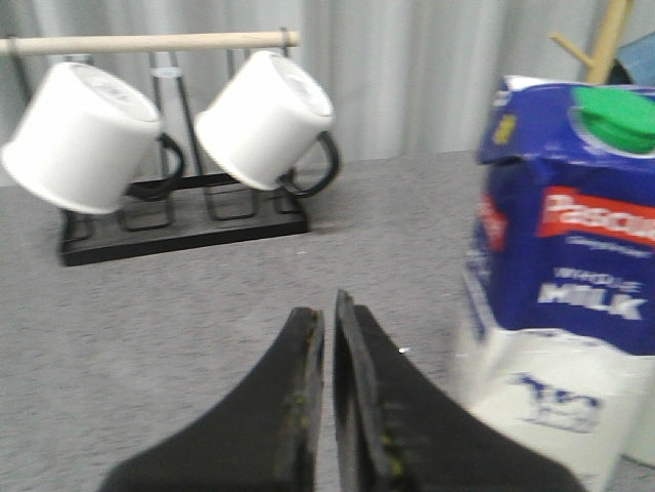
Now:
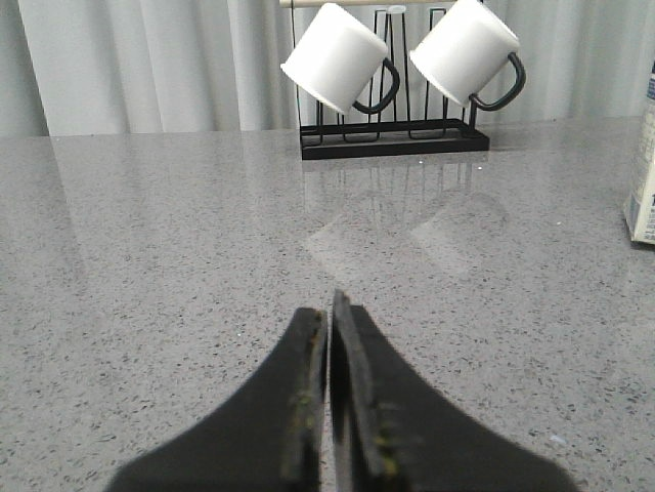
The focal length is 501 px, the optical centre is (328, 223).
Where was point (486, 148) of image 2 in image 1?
[306, 229]
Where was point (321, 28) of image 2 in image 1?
[50, 109]
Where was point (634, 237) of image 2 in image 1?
hidden
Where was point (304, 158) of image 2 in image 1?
[66, 263]
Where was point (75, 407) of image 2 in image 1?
out of view
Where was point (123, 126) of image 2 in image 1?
out of view
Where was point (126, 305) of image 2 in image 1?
out of view
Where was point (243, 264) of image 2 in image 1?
out of view
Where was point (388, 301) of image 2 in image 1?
out of view
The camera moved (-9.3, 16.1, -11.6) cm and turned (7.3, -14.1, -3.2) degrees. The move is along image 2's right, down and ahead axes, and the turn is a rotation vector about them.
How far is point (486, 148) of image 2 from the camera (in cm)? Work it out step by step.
Match in image 1: (306, 229)
Lens distortion: small
Corrected for the turn = (306, 229) rotated by (-7.3, 14.1, 3.2) degrees = (429, 297)
Shift in y = 297 - 148 = 149 px
Pixels from centre = 297 - 223 = 74 px
Depth = (focal length · move down - pixels from centre · move ahead) / shift = (501 · 16.1 - 74 · (-11.6)) / 149 = (8066.1 - (-858.4)) / 149 = 8924.5 / 149 = 59.9 cm
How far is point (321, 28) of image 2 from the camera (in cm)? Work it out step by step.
Match in image 1: (50, 109)
Lens distortion: small
Corrected for the turn = (50, 109) rotated by (-7.3, 14.1, 3.2) degrees = (203, 172)
Shift in y = 172 - 28 = 144 px
Pixels from centre = 172 - 223 = -51 px
Depth = (focal length · move down - pixels from centre · move ahead) / shift = (501 · 16.1 - (-51) · (-11.6)) / 144 = (8066.1 - 591.6) / 144 = 7474.5 / 144 = 51.9 cm
